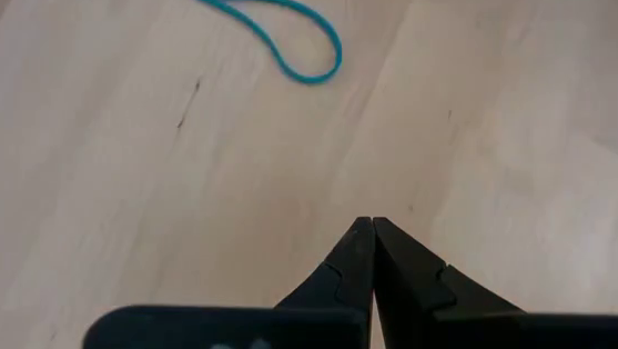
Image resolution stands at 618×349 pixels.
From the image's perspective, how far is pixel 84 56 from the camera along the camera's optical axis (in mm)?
140

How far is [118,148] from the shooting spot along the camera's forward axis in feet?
0.46

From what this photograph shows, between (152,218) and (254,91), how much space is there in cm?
6.3

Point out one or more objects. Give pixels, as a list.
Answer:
- teal band (264,18)

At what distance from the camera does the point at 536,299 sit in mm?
159

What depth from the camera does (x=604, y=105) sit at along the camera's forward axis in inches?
6.72

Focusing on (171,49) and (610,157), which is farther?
(610,157)

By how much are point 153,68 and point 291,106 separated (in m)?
0.06

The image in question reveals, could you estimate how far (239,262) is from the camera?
0.14 meters

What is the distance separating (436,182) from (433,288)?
0.329 ft

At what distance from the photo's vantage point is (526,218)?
0.527 feet

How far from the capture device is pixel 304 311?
0.116ft

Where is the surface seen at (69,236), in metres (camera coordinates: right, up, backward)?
(-0.088, -0.023, -0.135)

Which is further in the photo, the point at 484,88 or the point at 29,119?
the point at 484,88

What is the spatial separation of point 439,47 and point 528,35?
4.8 cm

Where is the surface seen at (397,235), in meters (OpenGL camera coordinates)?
(0.023, -0.015, -0.090)

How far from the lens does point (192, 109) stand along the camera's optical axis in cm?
14.4
